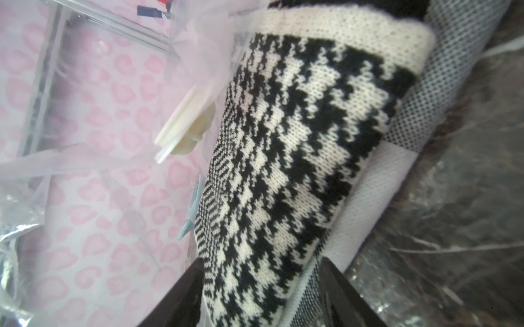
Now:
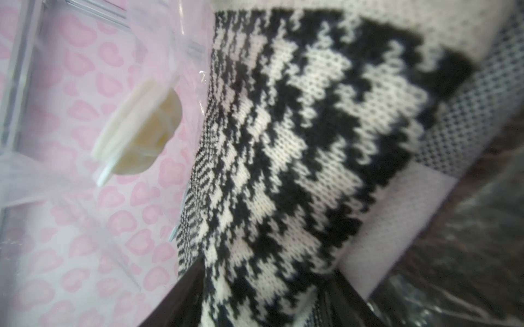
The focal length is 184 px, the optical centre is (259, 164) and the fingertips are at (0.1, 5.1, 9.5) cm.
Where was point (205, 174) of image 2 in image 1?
[224, 165]
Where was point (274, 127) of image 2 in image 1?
[287, 120]
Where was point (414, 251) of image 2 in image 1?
[392, 211]
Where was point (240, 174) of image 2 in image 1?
[258, 159]
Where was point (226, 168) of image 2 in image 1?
[245, 157]
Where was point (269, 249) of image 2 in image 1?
[283, 212]
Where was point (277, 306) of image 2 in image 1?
[290, 256]
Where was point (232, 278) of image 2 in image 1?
[253, 239]
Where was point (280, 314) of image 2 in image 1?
[292, 263]
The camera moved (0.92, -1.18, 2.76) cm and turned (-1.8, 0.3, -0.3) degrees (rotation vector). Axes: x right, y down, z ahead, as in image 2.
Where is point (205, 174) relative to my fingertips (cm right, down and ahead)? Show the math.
Match in image 1: (224, 165)
Lens distortion: small
Corrected for the turn = (224, 165) rotated by (1.8, -0.3, 0.3) degrees = (223, 159)
Parallax in x = 223 - 205 = 18 px
Pixels from centre = 223 - 259 = -36 px
Depth = (focal length * move right - pixels from centre * move ahead) / parallax = (184 * 0.92 - (-36) * 2.76) / 18 = (169.28 - (-99.36)) / 18 = 268.64 / 18 = 14.9 cm
Right of the camera = (x - centre x) * depth / focal length = (205 - 259) * 14.9 / 184 = -4.4 cm
Down from the camera = (y - centre y) * depth / focal length = (174 - 164) * 14.9 / 184 = 0.8 cm
Offset = (right, down, depth) - fingertips = (-4.4, 0.8, 14.9) - (0.1, 5.1, 9.5) = (-4.5, -4.3, 5.4) cm
Would closing now pinch that exact spot? no
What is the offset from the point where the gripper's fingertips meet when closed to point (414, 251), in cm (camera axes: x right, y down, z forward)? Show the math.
Match in image 1: (392, 211)
Lens distortion: small
Corrected for the turn = (392, 211) rotated by (1.8, -0.3, 0.3) degrees = (389, 205)
Parallax in y = 205 - 251 = -46 px
Pixels from centre = 205 - 164 = 41 px
Depth = (focal length * move down - pixels from centre * move ahead) / parallax = (184 * (-1.18) - 41 * 2.76) / (-46) = (-217.12 - 113.16) / (-46) = -330.28 / (-46) = 7.2 cm
Right of the camera: about 6.1 cm
Down from the camera: about 3.2 cm
Offset = (right, down, depth) - fingertips = (6.1, 3.2, 7.2) - (0.1, 5.1, 9.5) = (6.0, -1.9, -2.3) cm
Would closing now pinch that exact spot? no
